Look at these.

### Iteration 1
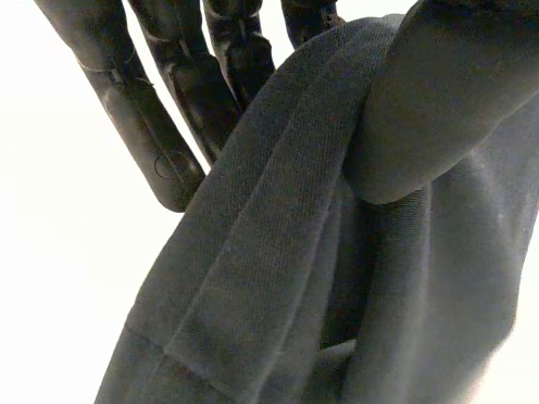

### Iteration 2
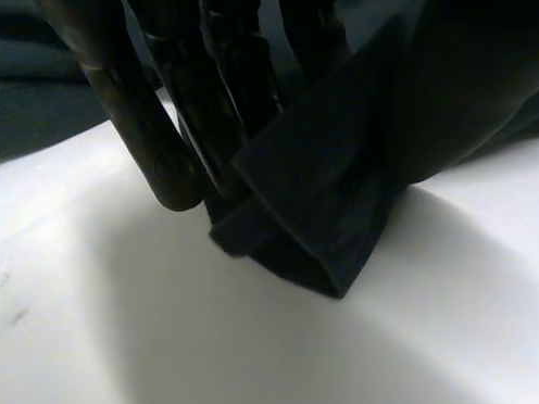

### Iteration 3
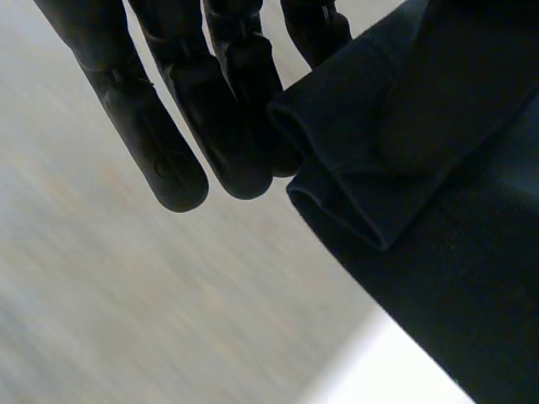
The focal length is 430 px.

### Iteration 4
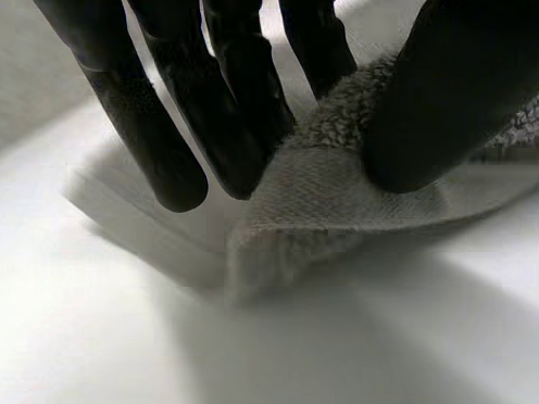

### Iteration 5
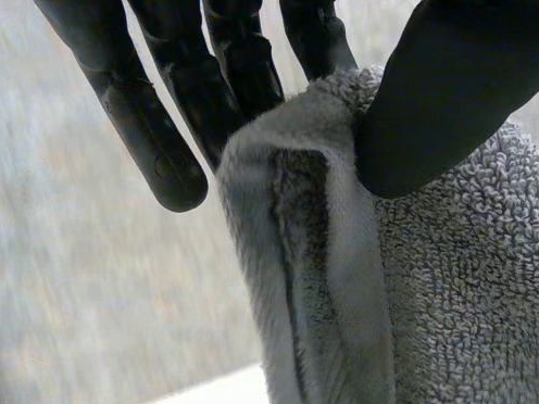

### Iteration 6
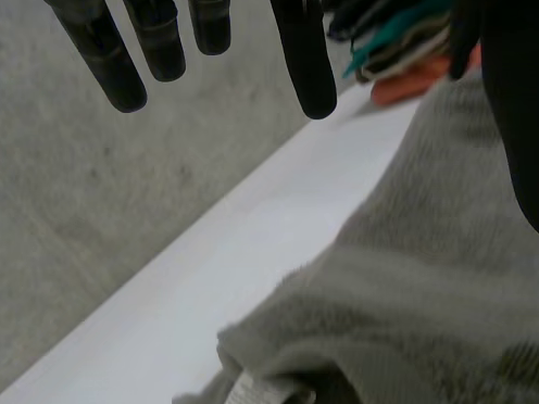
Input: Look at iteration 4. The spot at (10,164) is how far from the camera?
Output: The z-distance from the camera to the spot at (10,164) is 19.7 inches.
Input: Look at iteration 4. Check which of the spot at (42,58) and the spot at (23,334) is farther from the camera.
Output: Of the spot at (42,58) and the spot at (23,334), the more remote from the camera is the spot at (42,58).
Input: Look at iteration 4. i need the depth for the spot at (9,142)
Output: Relative to the camera, the spot at (9,142) sits at a depth of 23.8 inches.
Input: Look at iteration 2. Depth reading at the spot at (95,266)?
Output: The range from the camera to the spot at (95,266) is 5.8 inches.
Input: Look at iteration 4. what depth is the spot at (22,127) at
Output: The distance between the lens and the spot at (22,127) is 23.9 inches.
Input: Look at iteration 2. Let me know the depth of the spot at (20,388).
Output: Measured from the camera, the spot at (20,388) is 4.6 inches away.
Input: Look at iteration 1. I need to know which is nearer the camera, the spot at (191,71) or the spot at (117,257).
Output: Of the spot at (191,71) and the spot at (117,257), the shallower in depth is the spot at (191,71).
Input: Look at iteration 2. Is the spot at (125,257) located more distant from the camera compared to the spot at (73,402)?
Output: yes
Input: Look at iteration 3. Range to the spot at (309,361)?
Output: The distance from the camera to the spot at (309,361) is 23.7 inches.
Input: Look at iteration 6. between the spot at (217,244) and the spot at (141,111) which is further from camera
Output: Between the spot at (217,244) and the spot at (141,111), the one lying at greater depth is the spot at (141,111).
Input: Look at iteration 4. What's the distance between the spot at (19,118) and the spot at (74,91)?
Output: The Euclidean distance from the spot at (19,118) to the spot at (74,91) measures 3.1 inches.
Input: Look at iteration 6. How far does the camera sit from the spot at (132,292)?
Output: The camera depth at the spot at (132,292) is 22.5 inches.
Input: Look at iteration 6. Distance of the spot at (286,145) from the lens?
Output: The spot at (286,145) is at a depth of 31.3 inches.
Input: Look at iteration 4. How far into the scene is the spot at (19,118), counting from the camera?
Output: The distance between the lens and the spot at (19,118) is 23.7 inches.
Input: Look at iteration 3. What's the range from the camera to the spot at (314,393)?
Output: The spot at (314,393) appears at a camera distance of 23.7 inches.
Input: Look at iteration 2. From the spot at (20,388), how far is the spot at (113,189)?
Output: As the crow flies, the spot at (20,388) to the spot at (113,189) is 3.2 inches.
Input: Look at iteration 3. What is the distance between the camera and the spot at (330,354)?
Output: In camera coordinates, the spot at (330,354) has a depth of 23.9 inches.
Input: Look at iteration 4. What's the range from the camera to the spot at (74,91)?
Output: The camera is separated from the spot at (74,91) by 24.6 inches.
